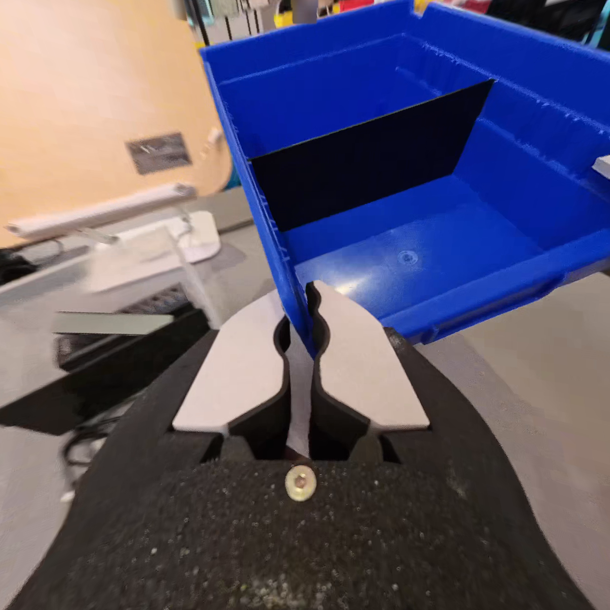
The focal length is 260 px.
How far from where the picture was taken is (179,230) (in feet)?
1.637

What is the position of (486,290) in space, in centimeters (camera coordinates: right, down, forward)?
(9.2, -0.7, 13.0)

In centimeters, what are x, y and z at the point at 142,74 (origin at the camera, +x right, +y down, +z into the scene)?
(-19.4, -27.5, 30.5)

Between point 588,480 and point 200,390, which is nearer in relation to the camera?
point 200,390

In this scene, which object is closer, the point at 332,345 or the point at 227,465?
the point at 227,465

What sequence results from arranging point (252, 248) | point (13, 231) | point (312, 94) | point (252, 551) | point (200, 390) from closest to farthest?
point (252, 551)
point (200, 390)
point (312, 94)
point (13, 231)
point (252, 248)

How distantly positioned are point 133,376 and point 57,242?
0.469 metres

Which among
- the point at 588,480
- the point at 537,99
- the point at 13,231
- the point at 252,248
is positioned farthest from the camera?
the point at 252,248

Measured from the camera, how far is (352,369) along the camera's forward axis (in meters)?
0.078

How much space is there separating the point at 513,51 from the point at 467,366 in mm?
263

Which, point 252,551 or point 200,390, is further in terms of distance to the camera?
point 200,390

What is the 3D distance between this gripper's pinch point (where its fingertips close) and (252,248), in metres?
0.331

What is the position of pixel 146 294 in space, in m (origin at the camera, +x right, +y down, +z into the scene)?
(-0.249, -0.017, 0.402)

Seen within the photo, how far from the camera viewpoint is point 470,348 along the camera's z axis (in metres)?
0.288

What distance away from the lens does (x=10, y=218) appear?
0.309 meters

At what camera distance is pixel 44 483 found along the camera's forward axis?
24.4 centimetres

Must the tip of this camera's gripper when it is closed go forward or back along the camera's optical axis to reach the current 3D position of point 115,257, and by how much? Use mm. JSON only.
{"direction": "forward", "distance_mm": 322}

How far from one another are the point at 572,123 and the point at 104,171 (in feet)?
1.481

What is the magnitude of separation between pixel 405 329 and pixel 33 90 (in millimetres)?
460

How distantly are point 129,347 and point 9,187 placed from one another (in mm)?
261

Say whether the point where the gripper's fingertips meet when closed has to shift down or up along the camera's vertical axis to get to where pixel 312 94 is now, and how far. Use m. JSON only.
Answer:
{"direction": "up", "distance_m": 0.214}

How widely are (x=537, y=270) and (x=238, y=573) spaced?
169 mm

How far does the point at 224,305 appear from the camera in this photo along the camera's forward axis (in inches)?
14.52

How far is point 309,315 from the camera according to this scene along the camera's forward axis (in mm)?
127

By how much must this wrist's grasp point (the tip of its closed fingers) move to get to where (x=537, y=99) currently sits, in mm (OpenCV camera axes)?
(158, -128, 29)

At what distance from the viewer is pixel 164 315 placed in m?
0.319

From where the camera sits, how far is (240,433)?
64 mm
